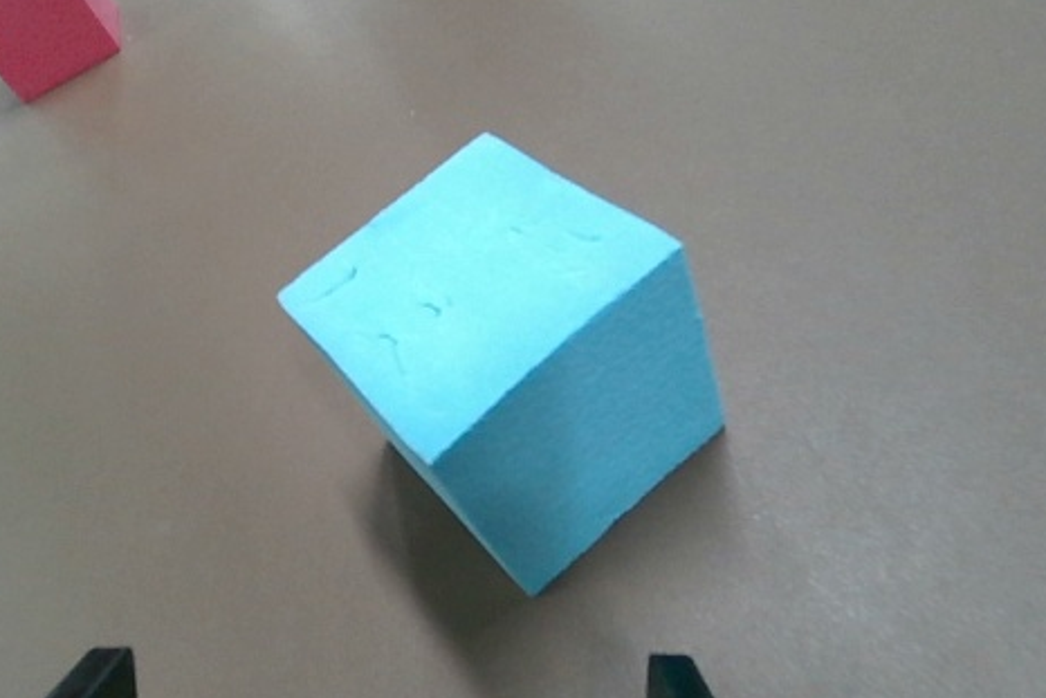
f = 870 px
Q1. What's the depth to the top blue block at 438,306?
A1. About 16.3 cm

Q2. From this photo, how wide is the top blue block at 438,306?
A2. About 5.8 cm

